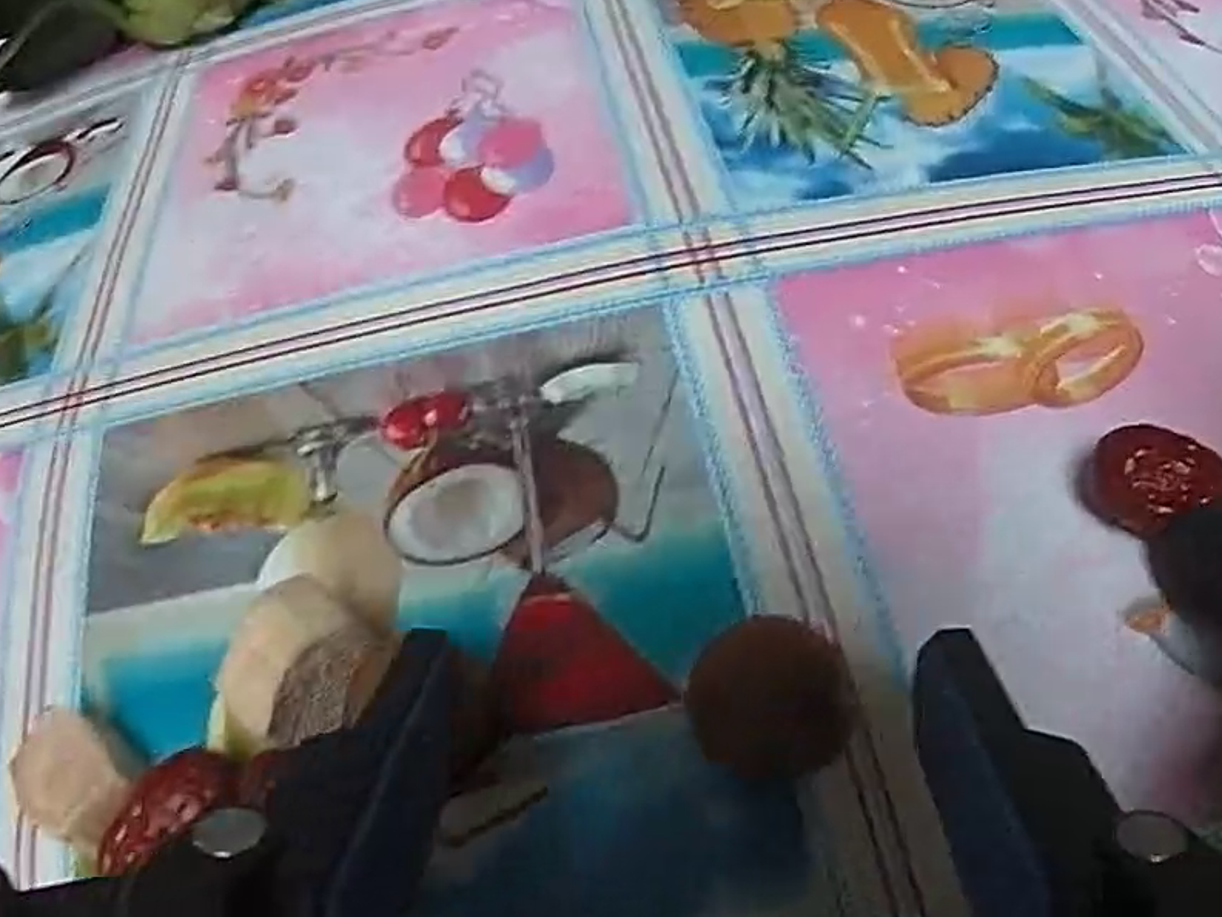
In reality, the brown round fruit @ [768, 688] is 2.3 cm wide.
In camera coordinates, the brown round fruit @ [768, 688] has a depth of 12.5 cm.
